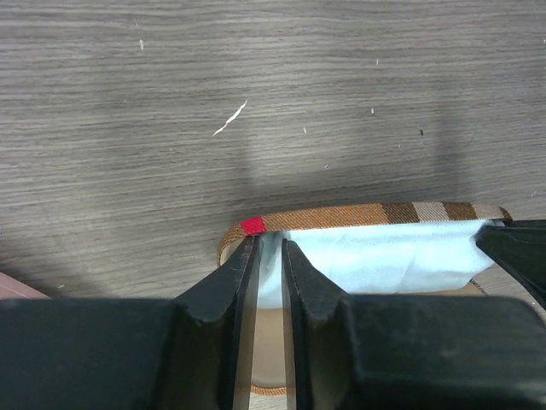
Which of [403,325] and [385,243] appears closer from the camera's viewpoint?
[403,325]

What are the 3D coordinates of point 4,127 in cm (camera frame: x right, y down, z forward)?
(-12.9, -3.8, 15.8)

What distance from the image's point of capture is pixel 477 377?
0.098 ft

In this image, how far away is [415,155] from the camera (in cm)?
20.7

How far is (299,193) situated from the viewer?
0.195 m

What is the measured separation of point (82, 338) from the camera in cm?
3.2

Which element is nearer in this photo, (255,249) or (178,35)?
(255,249)

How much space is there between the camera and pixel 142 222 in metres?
0.180

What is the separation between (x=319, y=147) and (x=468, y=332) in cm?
16.7

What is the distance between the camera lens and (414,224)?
17.1 cm

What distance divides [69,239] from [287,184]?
120 millimetres

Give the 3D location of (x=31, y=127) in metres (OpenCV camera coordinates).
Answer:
(-0.118, -0.038, 0.161)

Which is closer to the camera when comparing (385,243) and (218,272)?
(218,272)

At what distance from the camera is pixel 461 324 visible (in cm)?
3.3

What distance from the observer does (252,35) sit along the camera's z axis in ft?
0.572

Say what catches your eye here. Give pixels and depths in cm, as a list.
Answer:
- light blue cloth [384,257]: 17.9 cm

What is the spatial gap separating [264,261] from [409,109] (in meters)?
0.127

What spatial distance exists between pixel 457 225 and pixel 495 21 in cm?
13.2
